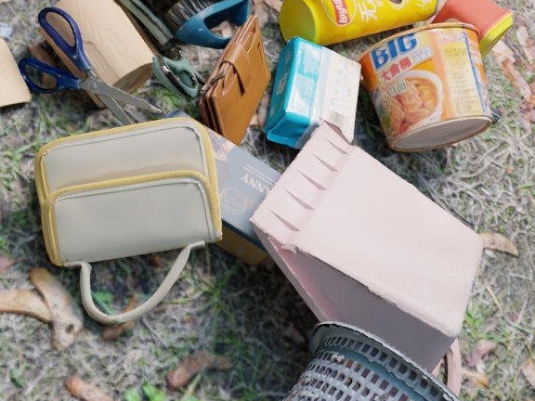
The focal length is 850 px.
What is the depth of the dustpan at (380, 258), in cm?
84.0
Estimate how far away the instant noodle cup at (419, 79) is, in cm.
99.8
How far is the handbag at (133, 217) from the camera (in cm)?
78.0
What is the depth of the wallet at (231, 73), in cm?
91.9
